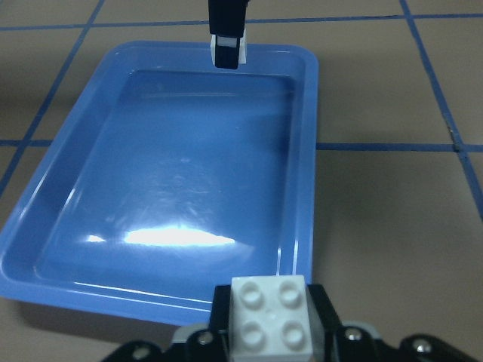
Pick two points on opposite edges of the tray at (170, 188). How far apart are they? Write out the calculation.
Actual size ≈ 26.4 cm
Opposite edges: (32, 178), (313, 187)
Apparent size = √((313 - 32)² + (187 - 178)²) = 281 px
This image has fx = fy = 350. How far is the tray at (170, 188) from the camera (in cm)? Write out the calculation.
Distance = focal length · actual size / apparent size = 350 · 26.4 / 281 = 32.9 cm
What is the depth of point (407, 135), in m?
0.37
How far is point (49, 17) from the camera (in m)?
0.57
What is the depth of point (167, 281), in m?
0.30
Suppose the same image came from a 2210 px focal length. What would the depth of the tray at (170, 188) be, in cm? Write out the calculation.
Distance = focal length · actual size / apparent size = 2210 · 26.4 / 281 = 207.6 cm
